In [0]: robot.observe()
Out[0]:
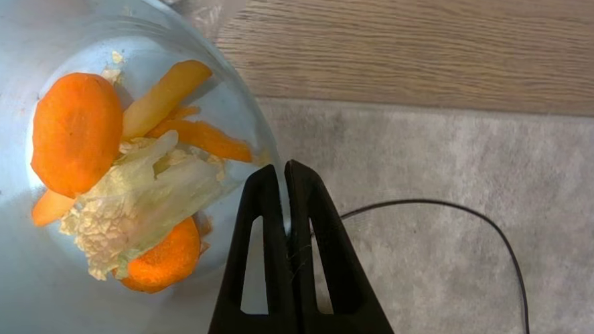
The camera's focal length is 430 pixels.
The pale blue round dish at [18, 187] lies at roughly 0.145 metres from the camera.
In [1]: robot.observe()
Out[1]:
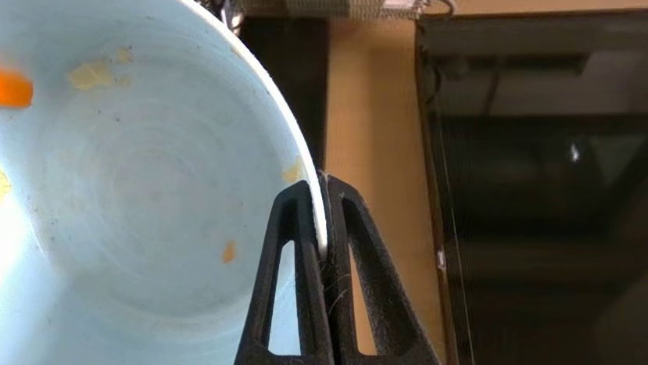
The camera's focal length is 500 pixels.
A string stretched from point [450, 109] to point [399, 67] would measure 0.181 metres.
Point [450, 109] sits 0.883 metres from the camera.
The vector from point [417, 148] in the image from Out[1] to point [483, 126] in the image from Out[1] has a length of 0.113 metres.
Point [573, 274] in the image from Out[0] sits 0.880 metres from the camera.
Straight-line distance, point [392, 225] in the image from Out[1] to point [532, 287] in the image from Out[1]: 0.224 metres.
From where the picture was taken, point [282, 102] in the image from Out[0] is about 0.648 metres away.
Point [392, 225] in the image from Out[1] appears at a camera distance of 0.815 metres.
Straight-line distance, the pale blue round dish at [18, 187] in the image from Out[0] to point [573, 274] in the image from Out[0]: 0.991 metres.
